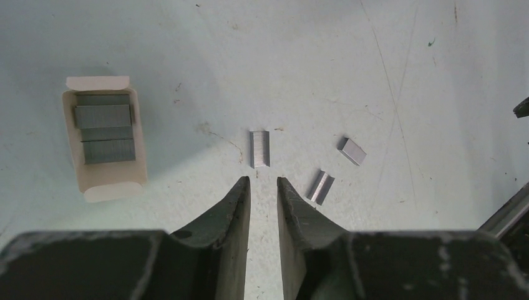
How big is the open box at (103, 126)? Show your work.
Physical size ≈ 6.6 cm
Opposite edges: (96, 76), (114, 199)
Apparent size = √((114 − 96)² + (199 − 76)²) = 124 px
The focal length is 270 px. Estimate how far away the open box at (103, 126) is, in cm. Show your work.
Distance from the camera = focal length × physical size / apparent size = 270 × 6.6 / 124 = 14.4 cm
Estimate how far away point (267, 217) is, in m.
0.208
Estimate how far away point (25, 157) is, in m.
0.140
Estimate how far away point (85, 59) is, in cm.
14.5
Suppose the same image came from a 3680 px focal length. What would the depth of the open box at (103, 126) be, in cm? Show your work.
Distance from the camera = focal length × physical size / apparent size = 3680 × 6.6 / 124 = 195.9 cm
